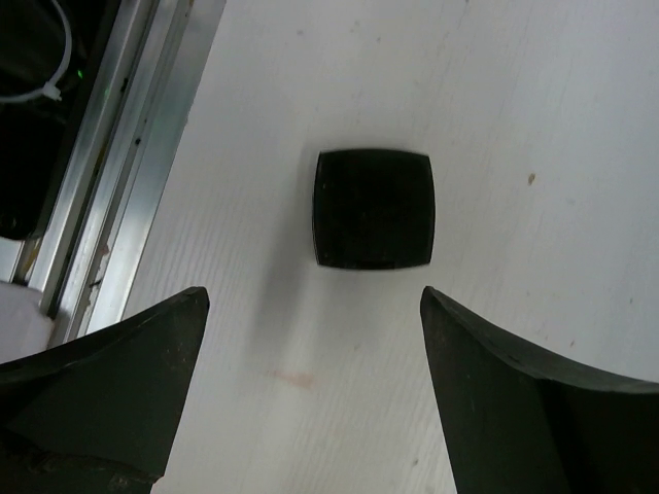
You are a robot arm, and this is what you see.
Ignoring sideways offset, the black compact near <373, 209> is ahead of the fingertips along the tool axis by three inches.
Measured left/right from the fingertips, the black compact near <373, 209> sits one inch to the right.
